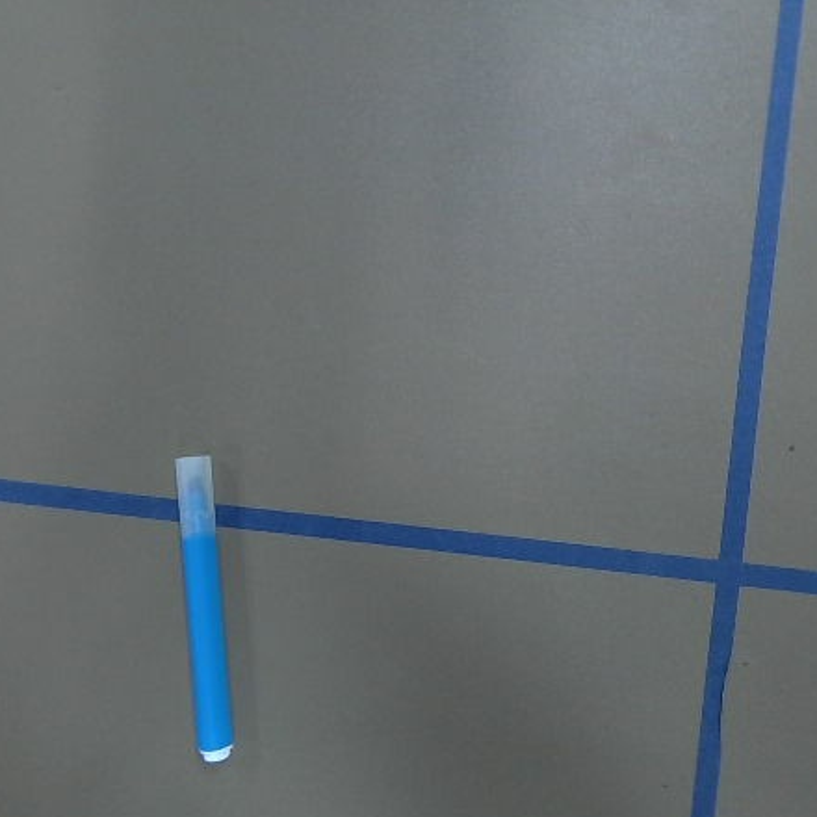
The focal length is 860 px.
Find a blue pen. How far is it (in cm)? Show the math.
Location: (194, 470)
Endpoints: (192, 456), (217, 762)
Apparent span = √((217 − 192)² + (762 − 456)²) = 307 px
Physical span ≈ 13.3 cm
Depth = focal length × physical span / apparent span = 860 × 13.3 / 307 = 37.3 cm
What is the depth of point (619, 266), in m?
0.38
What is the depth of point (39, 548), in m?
0.39
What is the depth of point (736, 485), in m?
0.37
